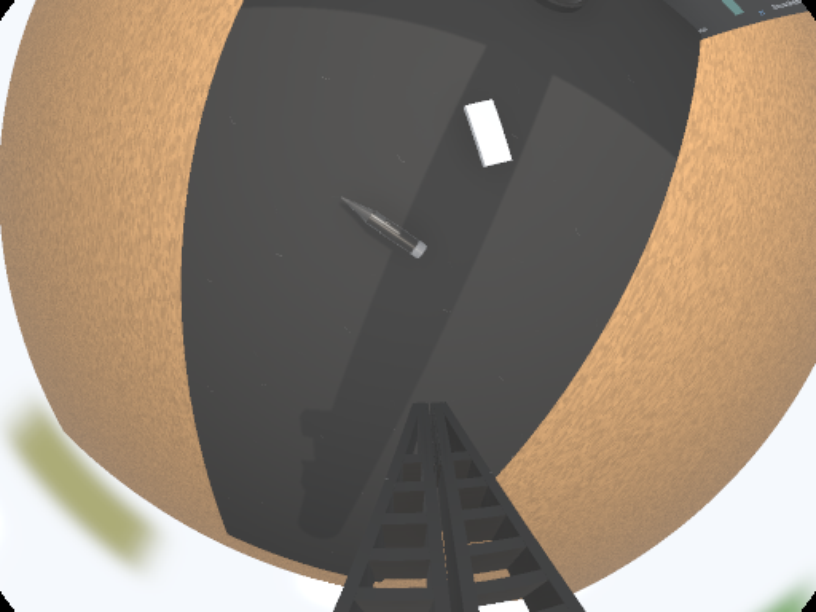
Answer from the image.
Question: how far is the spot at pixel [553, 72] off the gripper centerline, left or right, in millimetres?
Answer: 177mm to the right

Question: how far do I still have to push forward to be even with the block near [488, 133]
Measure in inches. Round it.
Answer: 11in

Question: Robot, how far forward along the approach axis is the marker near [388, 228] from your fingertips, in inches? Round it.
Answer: 11in

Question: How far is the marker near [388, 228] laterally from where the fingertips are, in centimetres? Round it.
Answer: 2cm to the left

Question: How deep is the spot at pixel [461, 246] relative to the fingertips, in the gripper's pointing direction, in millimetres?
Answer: 285mm

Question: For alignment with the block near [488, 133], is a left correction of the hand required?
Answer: no

